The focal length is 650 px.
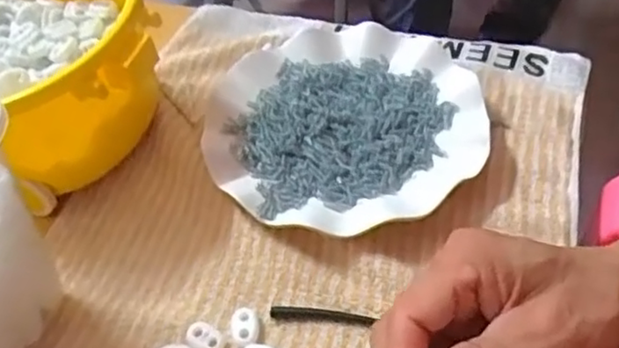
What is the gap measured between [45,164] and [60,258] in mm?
59

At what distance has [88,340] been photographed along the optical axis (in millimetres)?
372

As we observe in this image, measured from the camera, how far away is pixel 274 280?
1.253ft

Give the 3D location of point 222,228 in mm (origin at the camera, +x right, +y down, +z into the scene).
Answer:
(-55, 34, 409)

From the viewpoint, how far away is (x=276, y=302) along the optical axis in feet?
1.225

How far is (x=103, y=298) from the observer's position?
1.270 ft

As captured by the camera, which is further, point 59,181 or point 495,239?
point 59,181

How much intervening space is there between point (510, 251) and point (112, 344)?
8.82 inches

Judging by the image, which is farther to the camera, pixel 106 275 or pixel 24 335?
pixel 106 275

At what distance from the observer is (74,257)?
0.407 metres

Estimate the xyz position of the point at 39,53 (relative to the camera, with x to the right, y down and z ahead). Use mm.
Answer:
(-185, -83, 447)

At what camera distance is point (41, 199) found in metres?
0.420

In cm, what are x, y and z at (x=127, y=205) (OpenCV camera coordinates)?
(-12.1, 2.1, 43.5)

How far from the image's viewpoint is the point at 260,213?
1.281 ft

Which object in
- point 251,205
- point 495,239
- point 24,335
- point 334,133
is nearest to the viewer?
point 495,239

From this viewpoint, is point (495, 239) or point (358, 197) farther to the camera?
point (358, 197)

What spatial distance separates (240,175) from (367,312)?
0.394ft

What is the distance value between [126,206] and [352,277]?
0.161m

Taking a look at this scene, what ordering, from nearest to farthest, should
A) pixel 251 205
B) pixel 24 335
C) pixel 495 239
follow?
pixel 495 239 < pixel 24 335 < pixel 251 205

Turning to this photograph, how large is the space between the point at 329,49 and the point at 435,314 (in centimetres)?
26.3

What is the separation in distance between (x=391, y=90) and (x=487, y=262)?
0.202 m

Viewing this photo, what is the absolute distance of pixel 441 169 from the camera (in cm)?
40.1

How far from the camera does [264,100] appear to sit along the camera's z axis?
0.454 m
